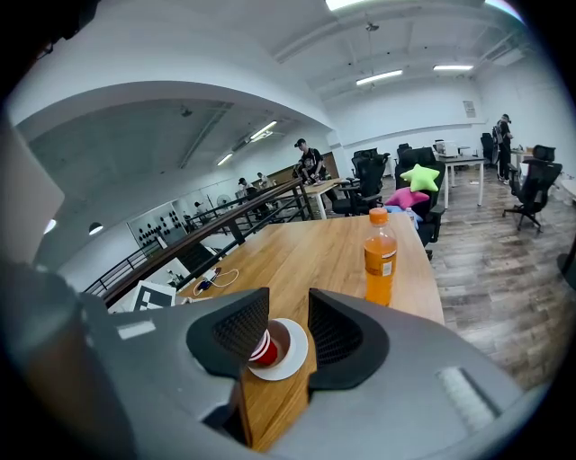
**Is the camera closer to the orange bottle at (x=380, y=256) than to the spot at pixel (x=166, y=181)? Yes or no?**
Yes

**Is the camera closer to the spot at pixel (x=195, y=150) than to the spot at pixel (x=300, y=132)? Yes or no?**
Yes

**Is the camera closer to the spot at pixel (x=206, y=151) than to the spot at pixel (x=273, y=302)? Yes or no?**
No

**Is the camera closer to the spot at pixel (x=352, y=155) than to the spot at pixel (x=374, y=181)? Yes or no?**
No

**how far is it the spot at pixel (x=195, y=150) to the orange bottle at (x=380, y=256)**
5.77 m

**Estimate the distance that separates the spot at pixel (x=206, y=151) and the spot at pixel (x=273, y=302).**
6.31 m

